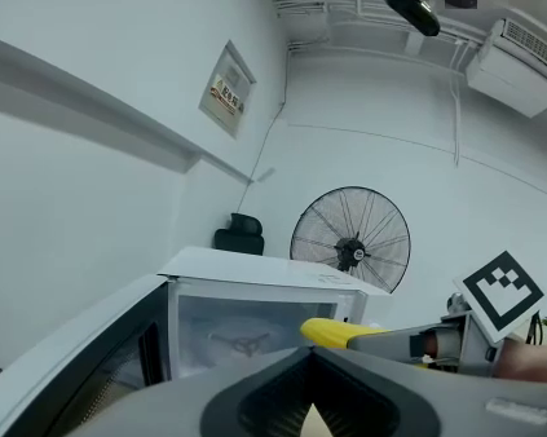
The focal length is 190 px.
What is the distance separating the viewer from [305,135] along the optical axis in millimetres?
1818

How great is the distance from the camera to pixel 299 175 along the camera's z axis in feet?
5.853

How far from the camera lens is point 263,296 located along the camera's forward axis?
11.63 inches

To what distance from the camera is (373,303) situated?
32.0 cm

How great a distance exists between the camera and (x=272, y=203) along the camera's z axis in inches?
72.07

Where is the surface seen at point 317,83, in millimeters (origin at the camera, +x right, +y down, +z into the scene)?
(402, -1421, 1847)

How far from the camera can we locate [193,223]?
129.6cm

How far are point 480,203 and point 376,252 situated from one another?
1.299 meters

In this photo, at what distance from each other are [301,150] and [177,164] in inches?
42.76

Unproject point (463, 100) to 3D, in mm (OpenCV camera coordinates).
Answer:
(1843, -1342, 1327)

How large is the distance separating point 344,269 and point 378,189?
2.808 feet

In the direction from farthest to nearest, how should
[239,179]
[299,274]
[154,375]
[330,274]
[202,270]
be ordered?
[239,179] > [330,274] > [299,274] > [202,270] > [154,375]

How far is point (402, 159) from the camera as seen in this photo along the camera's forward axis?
59.06 inches

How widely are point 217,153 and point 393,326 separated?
6.515ft

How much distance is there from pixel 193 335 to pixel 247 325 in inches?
6.12

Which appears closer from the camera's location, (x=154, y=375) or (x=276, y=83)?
(x=154, y=375)

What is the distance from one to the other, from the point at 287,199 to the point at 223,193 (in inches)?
22.89

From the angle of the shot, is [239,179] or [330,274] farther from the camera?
[239,179]

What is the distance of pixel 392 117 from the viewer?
5.154ft

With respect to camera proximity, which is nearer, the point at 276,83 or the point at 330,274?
the point at 330,274

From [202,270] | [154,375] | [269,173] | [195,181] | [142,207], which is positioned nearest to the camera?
[154,375]

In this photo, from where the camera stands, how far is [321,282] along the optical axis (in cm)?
35.8

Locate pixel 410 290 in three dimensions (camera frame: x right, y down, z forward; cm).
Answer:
(117.1, 59.1, 133.7)
